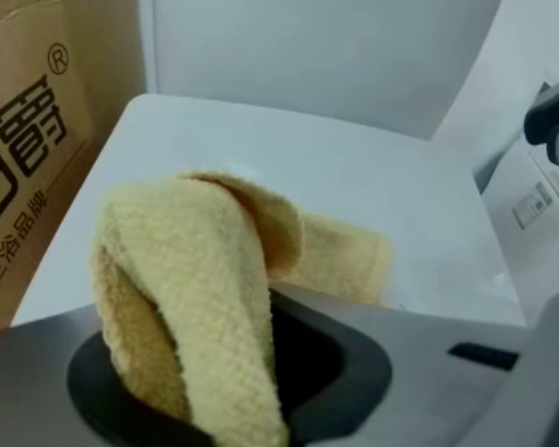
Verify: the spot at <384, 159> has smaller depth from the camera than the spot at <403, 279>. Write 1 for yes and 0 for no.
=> 0
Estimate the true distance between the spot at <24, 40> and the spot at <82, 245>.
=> 19.1 centimetres.
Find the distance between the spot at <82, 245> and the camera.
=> 11.1 centimetres.
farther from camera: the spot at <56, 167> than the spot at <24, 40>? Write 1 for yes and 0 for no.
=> 1
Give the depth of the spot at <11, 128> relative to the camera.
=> 11.5 centimetres.
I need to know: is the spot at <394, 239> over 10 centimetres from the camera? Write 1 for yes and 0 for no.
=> 1
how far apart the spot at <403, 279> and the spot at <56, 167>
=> 33.6 centimetres.
